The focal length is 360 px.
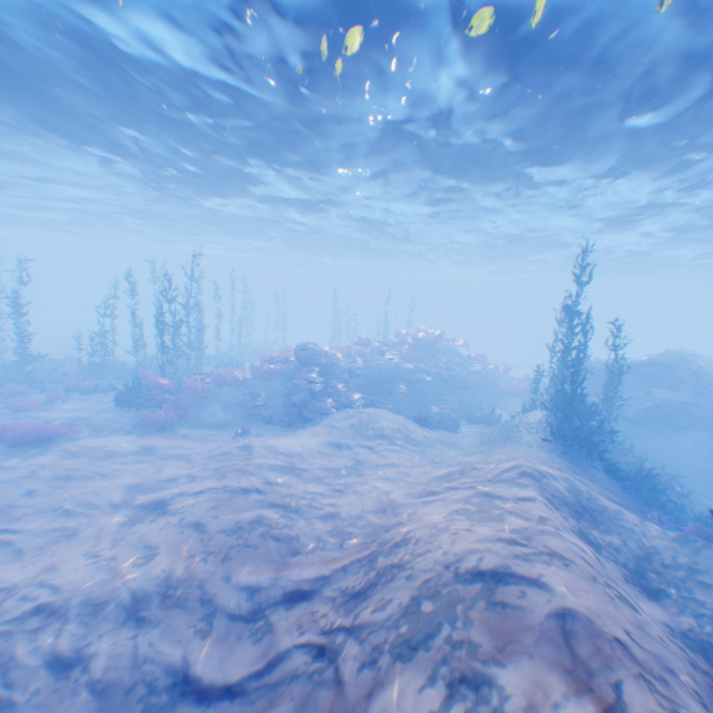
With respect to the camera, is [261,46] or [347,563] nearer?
[347,563]

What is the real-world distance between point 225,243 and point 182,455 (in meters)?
39.3

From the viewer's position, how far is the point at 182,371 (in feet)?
75.7

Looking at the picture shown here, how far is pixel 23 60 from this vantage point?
11.0 m

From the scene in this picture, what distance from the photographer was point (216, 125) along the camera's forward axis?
14.2 meters

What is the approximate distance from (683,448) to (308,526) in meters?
19.3

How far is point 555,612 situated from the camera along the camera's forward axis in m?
3.48

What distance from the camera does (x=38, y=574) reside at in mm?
6871

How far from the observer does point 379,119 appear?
12.9 meters

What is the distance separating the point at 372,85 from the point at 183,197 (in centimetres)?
1964

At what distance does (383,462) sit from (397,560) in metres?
6.80

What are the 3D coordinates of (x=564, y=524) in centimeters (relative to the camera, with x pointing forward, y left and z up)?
(658, -383, -309)

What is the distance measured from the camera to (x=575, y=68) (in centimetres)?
951

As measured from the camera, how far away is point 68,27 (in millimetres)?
9398

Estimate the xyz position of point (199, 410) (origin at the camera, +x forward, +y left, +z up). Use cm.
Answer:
(1711, 751, -259)

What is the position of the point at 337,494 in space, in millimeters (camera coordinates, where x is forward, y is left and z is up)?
(9273, 507, -3579)

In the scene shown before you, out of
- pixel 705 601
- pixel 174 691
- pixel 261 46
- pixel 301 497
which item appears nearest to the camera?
pixel 174 691

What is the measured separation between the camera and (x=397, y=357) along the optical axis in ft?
75.0

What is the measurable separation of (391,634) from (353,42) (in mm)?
9490

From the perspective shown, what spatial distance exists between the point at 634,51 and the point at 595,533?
11.3 metres

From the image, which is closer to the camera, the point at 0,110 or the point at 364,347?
the point at 0,110

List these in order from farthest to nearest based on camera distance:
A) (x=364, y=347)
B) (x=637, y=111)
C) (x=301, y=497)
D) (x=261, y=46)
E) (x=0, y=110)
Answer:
(x=364, y=347)
(x=0, y=110)
(x=637, y=111)
(x=261, y=46)
(x=301, y=497)

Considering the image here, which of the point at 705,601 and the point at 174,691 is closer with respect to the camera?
the point at 174,691
